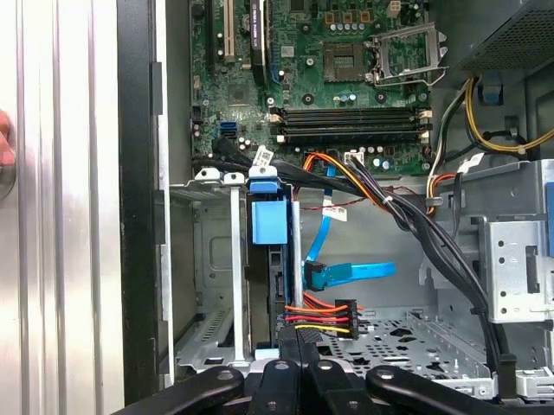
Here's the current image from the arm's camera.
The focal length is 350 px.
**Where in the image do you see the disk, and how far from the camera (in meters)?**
[275, 277], 0.215 metres

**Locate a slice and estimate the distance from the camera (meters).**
not in frame

